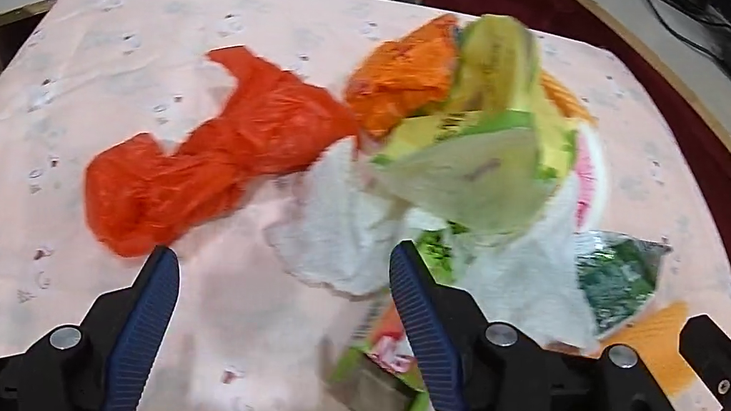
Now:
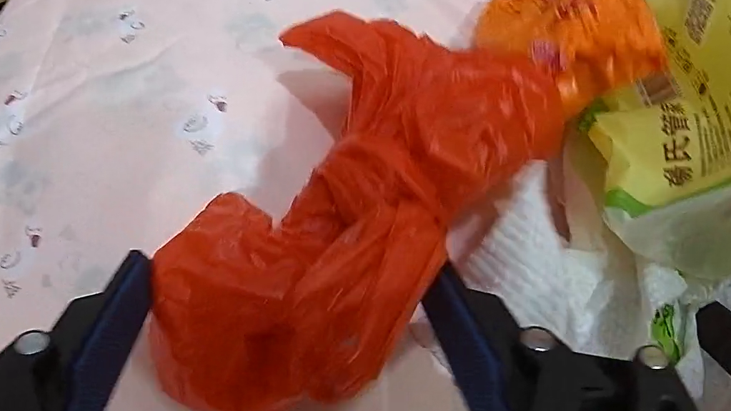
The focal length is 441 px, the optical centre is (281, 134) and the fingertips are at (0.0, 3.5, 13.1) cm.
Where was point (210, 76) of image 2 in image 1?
[175, 81]
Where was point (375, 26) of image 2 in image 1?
[250, 60]
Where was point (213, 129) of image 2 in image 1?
[170, 111]
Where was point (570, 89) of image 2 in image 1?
[386, 110]
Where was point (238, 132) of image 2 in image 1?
[185, 114]
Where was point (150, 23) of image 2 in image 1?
[143, 44]
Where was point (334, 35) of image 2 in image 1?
[232, 60]
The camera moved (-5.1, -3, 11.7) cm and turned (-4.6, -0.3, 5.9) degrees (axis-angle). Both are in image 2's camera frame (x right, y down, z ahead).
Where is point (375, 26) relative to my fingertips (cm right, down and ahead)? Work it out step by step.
Match in image 1: (250, 60)
Lens distortion: small
Without the rotation = (250, 60) rotated by (4.6, 0.3, -5.9) degrees = (242, 27)
Disparity in x = 242 − 375 = -133 px
Pixels from centre = 242 − 281 = -39 px
Depth = (focal length × move right − pixels from centre × move ahead) / disparity = (441 × (-5.1) − (-39) × 11.7) / (-133) = (-2249.1 − (-456.3)) / (-133) = -1792.8 / (-133) = 13.5 cm
Right of the camera ≈ 3.0 cm
Down from the camera ≈ -3.4 cm
Offset = (right, down, depth) − fingertips = (3.0, -3.4, 13.5) − (0.0, 3.5, 13.1) = (3.0, -6.9, 0.4) cm
Is that point where the fingertips would close? no
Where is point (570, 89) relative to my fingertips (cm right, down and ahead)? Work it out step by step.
Match in image 1: (386, 110)
Lens distortion: too large to triangulate
Depth ≈ 13.7 cm
Right of the camera ≈ 10.7 cm
Down from the camera ≈ -1.6 cm
Offset = (right, down, depth) − fingertips = (10.7, -1.6, 13.7) − (0.0, 3.5, 13.1) = (10.7, -5.1, 0.6) cm
Is that point where the fingertips would close? no
